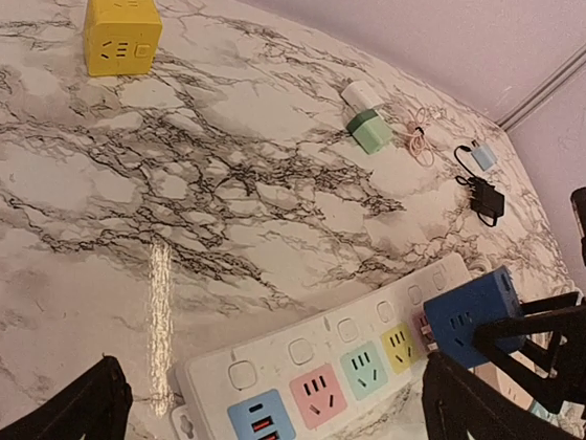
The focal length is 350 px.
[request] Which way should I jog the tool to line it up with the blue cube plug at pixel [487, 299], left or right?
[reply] right
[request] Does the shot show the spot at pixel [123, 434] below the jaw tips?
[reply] yes
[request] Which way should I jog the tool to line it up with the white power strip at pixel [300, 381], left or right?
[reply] right
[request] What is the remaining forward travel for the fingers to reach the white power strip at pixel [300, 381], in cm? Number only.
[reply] 6.7
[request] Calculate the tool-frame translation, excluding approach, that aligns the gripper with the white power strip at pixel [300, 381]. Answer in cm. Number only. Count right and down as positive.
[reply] (1.7, 9.5)
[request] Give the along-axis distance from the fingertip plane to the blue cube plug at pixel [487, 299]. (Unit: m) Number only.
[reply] 0.092
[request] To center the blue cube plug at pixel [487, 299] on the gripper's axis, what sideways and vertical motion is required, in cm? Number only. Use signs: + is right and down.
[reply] (14.4, 6.0)
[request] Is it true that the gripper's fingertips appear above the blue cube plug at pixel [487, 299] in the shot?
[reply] no
